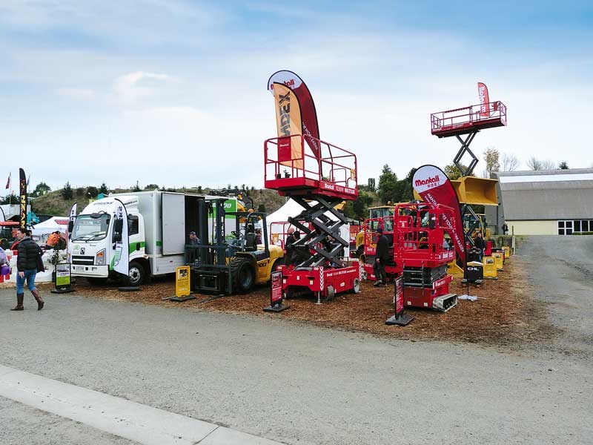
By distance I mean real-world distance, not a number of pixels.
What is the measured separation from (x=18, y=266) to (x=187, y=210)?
7.24 metres

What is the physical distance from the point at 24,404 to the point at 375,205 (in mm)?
73831

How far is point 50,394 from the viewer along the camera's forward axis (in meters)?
5.04

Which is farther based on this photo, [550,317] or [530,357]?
[550,317]

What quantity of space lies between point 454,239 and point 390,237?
2.79 meters

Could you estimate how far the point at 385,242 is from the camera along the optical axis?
13.9 metres

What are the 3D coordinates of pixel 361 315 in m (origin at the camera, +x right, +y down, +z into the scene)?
(1.43, 2.05, 9.64)

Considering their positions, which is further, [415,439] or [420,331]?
[420,331]

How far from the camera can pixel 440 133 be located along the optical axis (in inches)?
1023

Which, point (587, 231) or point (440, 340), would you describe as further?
point (587, 231)

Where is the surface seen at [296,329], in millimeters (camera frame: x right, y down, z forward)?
(7, 2056, 8398)

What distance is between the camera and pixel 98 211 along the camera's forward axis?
1445 cm

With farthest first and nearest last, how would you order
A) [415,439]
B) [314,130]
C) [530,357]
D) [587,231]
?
[587,231] → [314,130] → [530,357] → [415,439]

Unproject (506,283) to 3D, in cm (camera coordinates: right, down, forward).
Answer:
(721, 210, 1501)

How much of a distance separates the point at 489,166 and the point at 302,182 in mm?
72227

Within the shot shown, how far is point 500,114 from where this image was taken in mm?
23938

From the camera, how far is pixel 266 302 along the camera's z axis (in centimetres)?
1140

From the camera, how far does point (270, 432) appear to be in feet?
13.4

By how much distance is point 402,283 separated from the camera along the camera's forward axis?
899 centimetres

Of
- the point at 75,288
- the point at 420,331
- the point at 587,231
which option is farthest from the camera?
the point at 587,231

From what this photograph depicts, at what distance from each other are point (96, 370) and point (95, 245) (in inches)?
350

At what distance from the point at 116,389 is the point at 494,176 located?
203 ft

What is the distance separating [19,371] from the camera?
5.84 m
